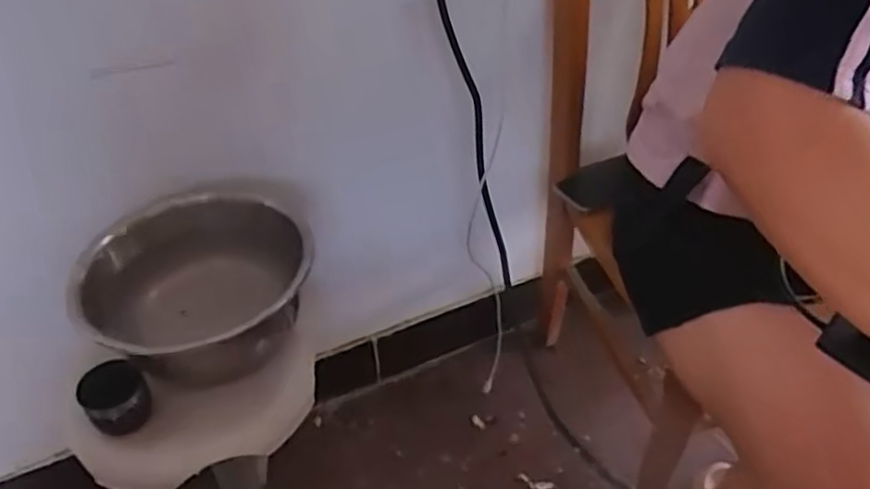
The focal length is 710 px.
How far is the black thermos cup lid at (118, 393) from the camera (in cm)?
69.9
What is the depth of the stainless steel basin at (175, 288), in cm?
76.6
